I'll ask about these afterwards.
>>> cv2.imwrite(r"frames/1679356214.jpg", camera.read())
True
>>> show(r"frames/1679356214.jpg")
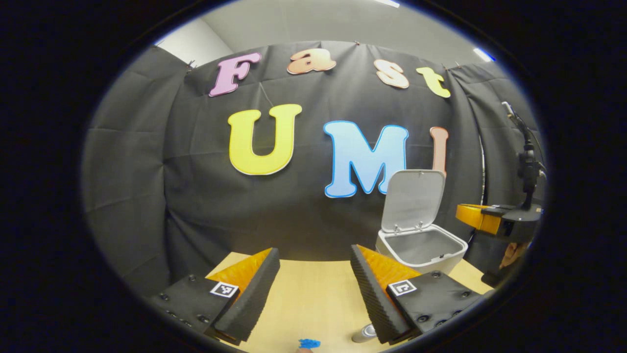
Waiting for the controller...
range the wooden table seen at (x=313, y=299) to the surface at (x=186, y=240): 32.4 in
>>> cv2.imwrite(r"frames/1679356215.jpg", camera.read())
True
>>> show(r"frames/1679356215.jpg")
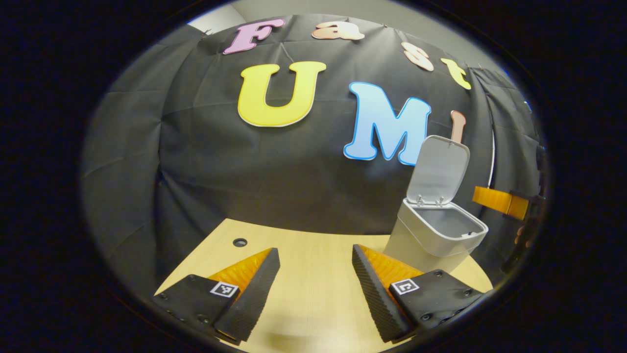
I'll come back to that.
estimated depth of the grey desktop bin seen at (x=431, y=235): 8.7 in
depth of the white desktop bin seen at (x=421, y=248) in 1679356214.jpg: 16.1 in
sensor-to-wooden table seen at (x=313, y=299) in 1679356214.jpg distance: 16.2 in
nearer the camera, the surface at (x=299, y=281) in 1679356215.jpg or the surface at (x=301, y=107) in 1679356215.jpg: the surface at (x=299, y=281) in 1679356215.jpg
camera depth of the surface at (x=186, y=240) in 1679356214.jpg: 26.0 in
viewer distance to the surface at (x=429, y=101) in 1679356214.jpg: 21.6 in
